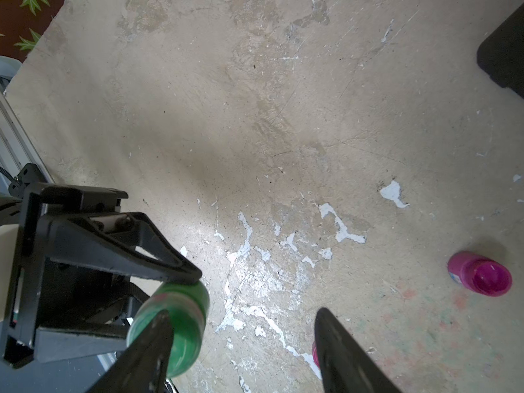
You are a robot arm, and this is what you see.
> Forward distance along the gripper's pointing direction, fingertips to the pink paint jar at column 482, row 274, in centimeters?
9.6 cm or so.
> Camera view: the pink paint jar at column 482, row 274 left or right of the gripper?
Right, judging by the image.
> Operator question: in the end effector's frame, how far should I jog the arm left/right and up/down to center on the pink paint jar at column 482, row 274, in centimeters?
Move the gripper 22.9 cm right and 6.9 cm down.
